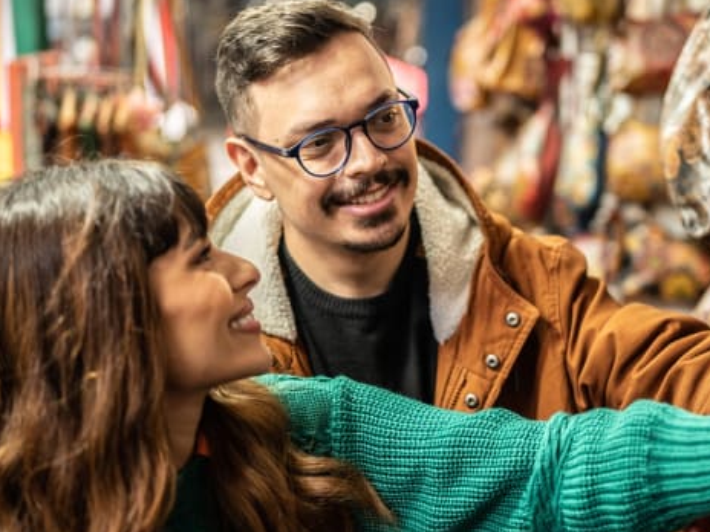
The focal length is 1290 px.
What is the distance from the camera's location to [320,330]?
2.05 meters

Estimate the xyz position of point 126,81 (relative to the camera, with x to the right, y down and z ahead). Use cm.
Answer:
(-82, -66, 469)

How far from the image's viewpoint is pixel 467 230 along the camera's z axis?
2.03m

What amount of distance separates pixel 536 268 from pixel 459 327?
165 mm

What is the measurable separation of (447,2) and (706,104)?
18.5 ft

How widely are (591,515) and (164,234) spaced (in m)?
0.55

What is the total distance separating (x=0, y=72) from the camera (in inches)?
287

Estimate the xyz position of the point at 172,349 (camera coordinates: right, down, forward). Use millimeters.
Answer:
(-195, 89, 1393)

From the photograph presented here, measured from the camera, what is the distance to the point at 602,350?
184 cm

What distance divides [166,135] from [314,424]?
3.63m

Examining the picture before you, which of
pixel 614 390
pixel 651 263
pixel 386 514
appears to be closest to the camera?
pixel 386 514

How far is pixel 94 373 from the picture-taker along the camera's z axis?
4.43 feet

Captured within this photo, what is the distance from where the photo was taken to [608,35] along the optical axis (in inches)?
161

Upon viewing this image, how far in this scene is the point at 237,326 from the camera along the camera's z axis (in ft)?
4.78

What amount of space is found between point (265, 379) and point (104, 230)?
15.7 inches

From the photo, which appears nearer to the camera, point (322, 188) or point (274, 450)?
point (274, 450)

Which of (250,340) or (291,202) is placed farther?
(291,202)

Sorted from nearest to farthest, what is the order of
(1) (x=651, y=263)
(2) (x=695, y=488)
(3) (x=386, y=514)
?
1. (2) (x=695, y=488)
2. (3) (x=386, y=514)
3. (1) (x=651, y=263)

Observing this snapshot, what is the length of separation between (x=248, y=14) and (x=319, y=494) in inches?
34.2

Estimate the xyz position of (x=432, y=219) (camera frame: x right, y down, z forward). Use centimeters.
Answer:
(12, -7, 203)

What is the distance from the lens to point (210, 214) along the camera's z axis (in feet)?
6.93

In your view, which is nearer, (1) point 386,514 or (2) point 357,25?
(1) point 386,514

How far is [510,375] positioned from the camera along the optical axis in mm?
1930
